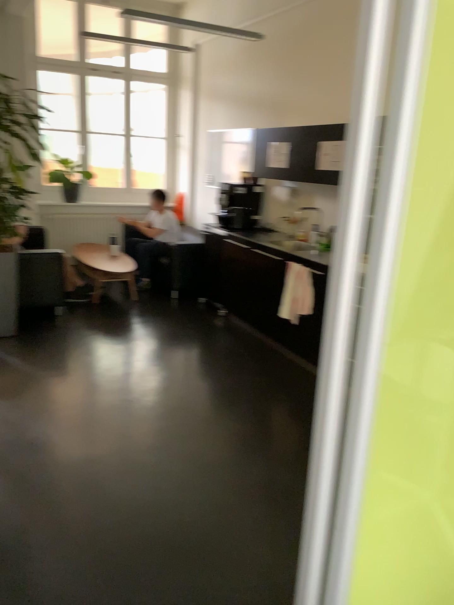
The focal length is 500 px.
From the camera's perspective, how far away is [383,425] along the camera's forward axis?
1.20 meters

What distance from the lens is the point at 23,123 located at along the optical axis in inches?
156

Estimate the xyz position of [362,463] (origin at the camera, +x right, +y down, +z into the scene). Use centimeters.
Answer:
(31, 38, 114)

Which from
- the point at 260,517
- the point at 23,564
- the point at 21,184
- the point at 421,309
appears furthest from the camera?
the point at 21,184

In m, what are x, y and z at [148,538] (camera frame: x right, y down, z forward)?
(-0.33, 1.04, 2.15)

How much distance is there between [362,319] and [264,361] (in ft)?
10.1

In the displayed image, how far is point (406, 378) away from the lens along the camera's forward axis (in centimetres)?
122

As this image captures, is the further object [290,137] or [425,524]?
[290,137]

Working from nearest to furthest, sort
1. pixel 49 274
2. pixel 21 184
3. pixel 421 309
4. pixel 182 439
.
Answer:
pixel 421 309 → pixel 182 439 → pixel 21 184 → pixel 49 274

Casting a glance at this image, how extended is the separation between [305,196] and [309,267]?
833mm

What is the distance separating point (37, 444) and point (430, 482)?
2.16 meters

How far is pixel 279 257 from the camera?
420 cm

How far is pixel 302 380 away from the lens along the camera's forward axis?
3750mm

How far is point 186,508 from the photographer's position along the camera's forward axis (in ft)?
7.72

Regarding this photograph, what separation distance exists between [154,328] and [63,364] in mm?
1085

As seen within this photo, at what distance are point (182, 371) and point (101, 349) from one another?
764 millimetres

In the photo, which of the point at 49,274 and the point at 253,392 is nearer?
the point at 253,392

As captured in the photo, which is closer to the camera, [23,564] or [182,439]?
[23,564]

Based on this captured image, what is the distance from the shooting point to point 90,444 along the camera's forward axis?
9.23ft

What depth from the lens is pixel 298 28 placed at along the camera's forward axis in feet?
14.6

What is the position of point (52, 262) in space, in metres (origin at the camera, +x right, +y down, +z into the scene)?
(-1.64, -0.32, 4.75)

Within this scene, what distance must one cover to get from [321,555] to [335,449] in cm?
29

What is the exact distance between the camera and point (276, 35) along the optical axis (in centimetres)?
466
